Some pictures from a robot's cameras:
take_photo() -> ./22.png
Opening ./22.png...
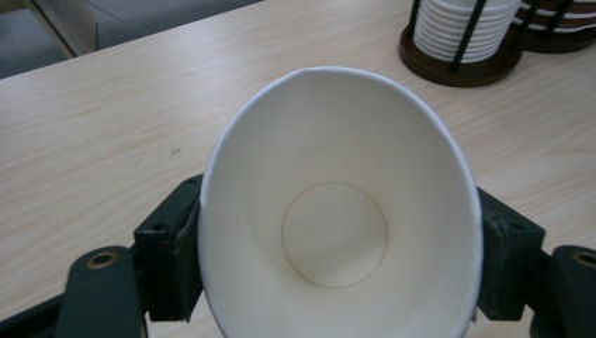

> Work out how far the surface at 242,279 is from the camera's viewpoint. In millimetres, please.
86
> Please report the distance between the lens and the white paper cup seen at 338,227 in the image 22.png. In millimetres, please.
134
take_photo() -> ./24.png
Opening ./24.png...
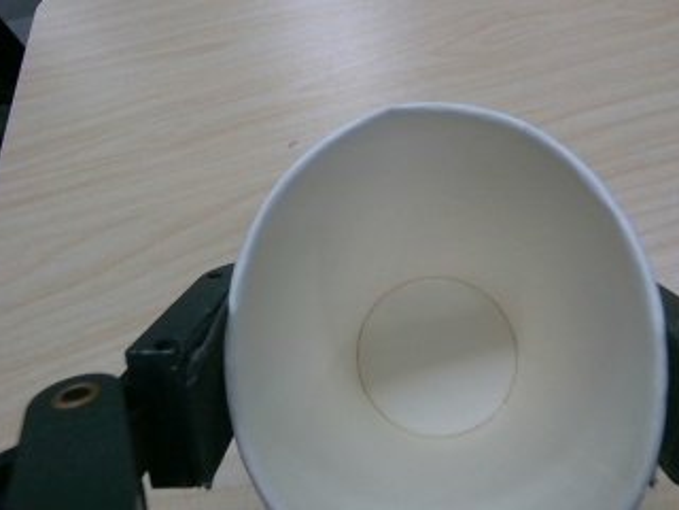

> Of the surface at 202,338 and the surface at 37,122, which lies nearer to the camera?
surface at 202,338
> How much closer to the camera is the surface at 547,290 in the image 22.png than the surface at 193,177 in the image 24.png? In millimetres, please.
169
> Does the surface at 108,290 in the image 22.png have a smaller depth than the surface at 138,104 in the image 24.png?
Yes
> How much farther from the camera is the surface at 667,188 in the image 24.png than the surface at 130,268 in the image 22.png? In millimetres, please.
115
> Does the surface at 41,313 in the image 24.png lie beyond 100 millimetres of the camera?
Yes
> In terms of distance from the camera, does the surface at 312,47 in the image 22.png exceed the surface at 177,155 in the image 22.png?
Yes
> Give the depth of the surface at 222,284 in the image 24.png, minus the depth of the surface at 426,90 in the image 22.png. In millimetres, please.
-182
